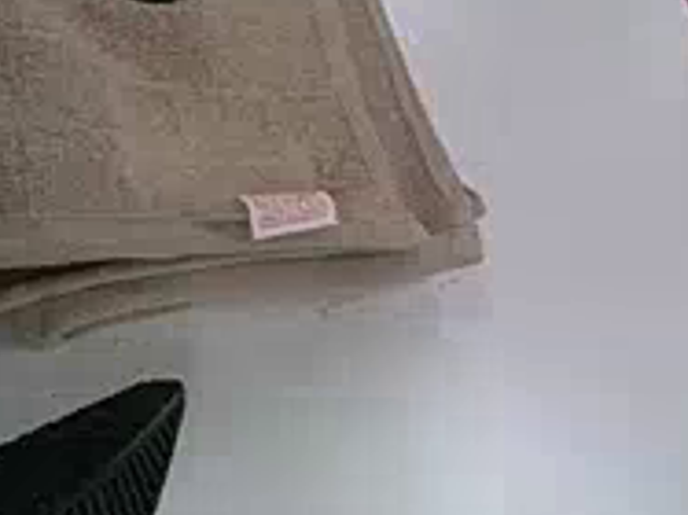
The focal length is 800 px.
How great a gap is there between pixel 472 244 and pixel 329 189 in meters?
0.06

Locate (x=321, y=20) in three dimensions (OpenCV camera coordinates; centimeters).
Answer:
(-0.8, -9.1, 30.6)

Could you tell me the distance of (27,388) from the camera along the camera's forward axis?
0.750ft

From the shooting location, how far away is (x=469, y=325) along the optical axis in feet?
0.98

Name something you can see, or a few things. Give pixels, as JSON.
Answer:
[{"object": "small pale label", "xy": [292, 211]}]

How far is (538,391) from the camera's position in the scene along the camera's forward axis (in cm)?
30.3

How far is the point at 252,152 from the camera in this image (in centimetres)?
27.5

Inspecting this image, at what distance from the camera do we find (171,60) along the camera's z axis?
275 millimetres

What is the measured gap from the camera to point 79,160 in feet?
0.80

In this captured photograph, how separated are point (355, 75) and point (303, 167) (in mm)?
46

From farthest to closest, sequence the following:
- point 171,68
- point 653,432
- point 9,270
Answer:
1. point 653,432
2. point 171,68
3. point 9,270

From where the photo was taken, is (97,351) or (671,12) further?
(671,12)

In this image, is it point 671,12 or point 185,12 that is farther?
point 671,12

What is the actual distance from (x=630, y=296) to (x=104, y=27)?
0.24 m

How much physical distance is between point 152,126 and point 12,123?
39 mm

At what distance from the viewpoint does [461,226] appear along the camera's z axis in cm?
29.0

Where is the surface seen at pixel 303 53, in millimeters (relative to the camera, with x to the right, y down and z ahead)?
(-14, -76, 298)

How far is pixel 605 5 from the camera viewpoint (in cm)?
42.7
